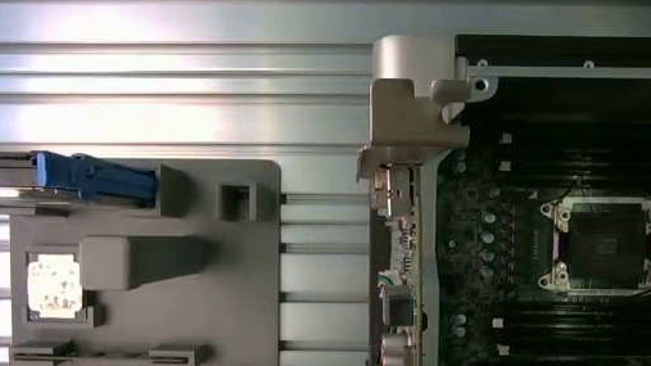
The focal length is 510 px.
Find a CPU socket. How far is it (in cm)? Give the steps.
Location: (606, 236)
Endpoints: (600, 197), (600, 294)
Span in the image = 294 - 197 = 97 px
Real span ≈ 7.5 cm
Depth = focal length * real span / span in the image = 510 * 7.5 / 97 = 39.4 cm
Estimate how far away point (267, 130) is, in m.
0.406
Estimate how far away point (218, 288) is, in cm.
40.7
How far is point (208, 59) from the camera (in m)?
0.404
